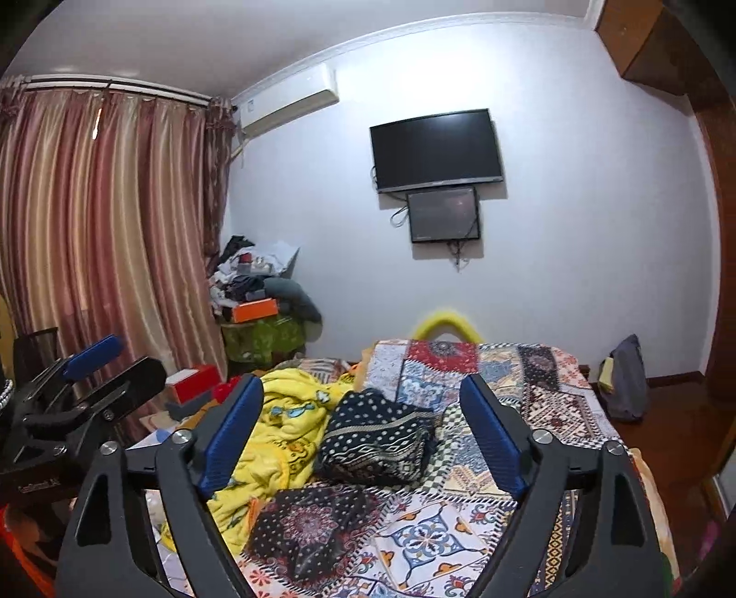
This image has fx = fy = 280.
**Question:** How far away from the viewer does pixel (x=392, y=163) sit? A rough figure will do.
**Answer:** 1.5 m

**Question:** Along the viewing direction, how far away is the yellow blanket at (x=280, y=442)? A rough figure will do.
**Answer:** 0.6 m

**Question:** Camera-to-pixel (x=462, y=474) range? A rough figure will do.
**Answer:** 0.4 m

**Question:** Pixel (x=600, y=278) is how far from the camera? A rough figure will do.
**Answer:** 1.2 m

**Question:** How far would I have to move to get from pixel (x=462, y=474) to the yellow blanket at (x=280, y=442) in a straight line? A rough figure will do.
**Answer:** 0.4 m

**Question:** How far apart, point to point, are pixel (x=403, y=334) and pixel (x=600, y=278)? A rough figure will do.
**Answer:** 1.3 m

